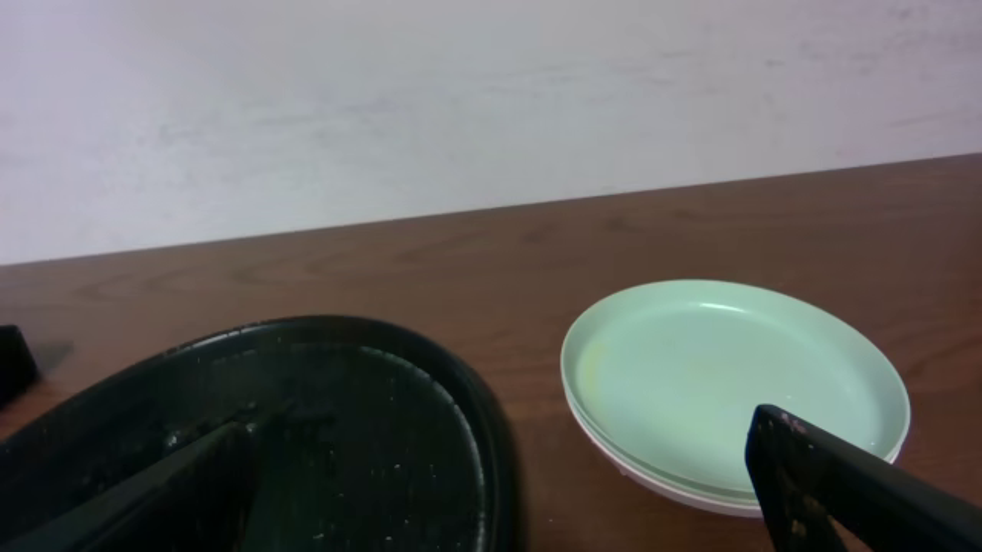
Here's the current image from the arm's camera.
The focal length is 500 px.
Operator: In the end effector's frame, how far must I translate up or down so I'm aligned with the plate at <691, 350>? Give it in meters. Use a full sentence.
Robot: The gripper's vertical error to the plate at <691, 350>, expressed in its own frame, is 0.119 meters down.
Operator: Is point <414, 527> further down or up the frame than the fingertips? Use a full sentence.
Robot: In the frame, point <414, 527> appears further down.
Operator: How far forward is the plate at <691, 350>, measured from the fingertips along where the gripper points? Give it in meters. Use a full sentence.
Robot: Only counting the approach direction, the plate at <691, 350> is forward of the fingertip plane by 0.219 meters.
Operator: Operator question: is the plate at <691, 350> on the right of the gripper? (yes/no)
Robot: yes
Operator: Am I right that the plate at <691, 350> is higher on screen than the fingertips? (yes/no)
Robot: Yes.
